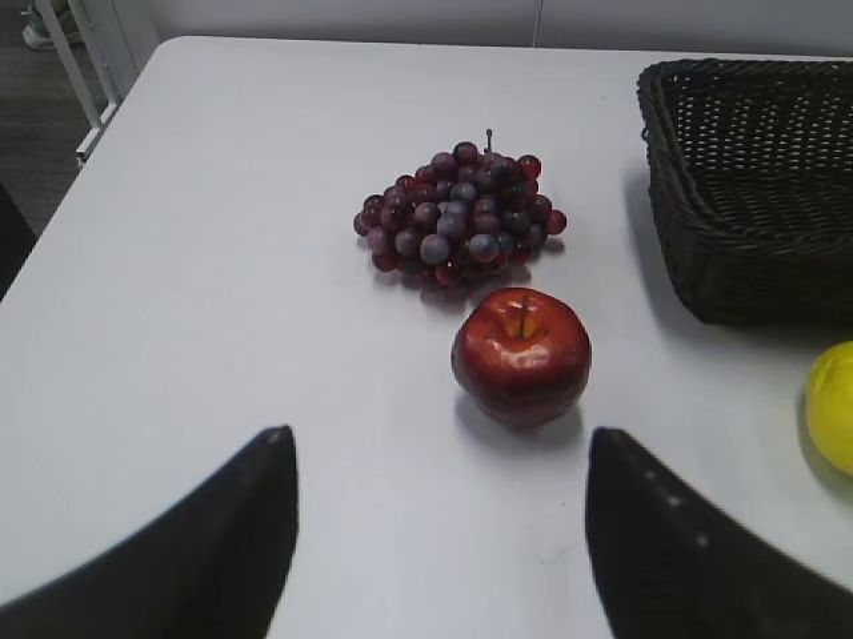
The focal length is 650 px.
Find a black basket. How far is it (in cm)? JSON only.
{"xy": [693, 213], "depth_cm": 35.5}
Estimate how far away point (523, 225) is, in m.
0.432
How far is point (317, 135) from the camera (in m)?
0.561
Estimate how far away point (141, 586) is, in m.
0.070
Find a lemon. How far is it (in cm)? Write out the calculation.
Pixel: (832, 404)
Edge pixels: (827, 349), (827, 461)
Size in the image = 461 - 349 = 112 px
True size ≈ 6.0 cm
Distance from the camera = focal length · true size / size in the image = 650 · 6.0 / 112 = 34.8 cm
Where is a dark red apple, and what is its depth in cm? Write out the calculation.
Pixel: (521, 354)
Edge pixels: (470, 314), (577, 399)
Size in the image = √((577 - 470)² + (399 - 314)²) = 137 px
True size ≈ 6.8 cm
Distance from the camera = focal length · true size / size in the image = 650 · 6.8 / 137 = 32.3 cm
